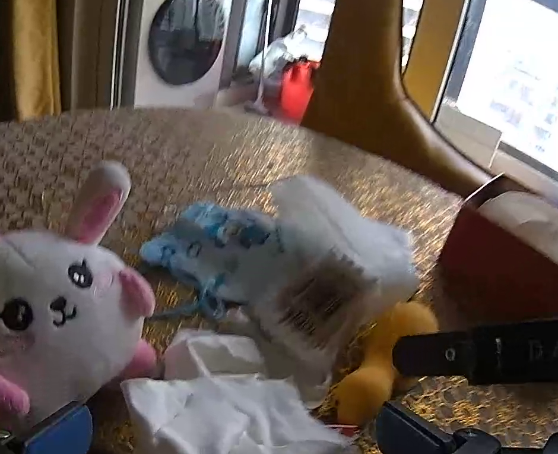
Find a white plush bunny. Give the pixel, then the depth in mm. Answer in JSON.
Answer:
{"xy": [42, 314], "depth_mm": 151}

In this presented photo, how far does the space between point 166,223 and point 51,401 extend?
219 mm

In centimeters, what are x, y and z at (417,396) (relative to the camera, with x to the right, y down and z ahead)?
(8.9, 10.2, 25.5)

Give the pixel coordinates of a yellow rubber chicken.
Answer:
(382, 362)

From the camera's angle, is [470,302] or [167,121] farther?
[167,121]

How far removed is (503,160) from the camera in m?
2.294

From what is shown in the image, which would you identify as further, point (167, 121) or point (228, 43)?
point (228, 43)

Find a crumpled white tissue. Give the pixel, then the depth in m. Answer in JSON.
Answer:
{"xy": [234, 427], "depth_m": 0.171}

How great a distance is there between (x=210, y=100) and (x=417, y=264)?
6.501 feet

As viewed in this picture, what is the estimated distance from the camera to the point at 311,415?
22.5 cm

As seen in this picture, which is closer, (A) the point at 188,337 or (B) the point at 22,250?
(B) the point at 22,250

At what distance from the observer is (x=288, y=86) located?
2467 millimetres

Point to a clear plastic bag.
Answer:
(327, 283)

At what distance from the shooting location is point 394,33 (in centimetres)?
80.6

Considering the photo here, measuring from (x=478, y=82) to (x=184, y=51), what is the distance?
1613mm

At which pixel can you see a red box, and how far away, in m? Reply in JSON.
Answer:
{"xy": [519, 265], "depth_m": 0.342}

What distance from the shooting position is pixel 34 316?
0.148m

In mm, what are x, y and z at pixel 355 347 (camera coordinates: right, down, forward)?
(46, 71, 257)

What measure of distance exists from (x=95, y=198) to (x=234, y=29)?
2.356 metres

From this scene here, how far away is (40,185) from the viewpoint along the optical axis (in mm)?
376

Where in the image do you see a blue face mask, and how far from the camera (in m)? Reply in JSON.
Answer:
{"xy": [203, 240], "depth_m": 0.326}

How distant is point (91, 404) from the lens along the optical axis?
200 millimetres

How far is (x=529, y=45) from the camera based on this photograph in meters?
2.054
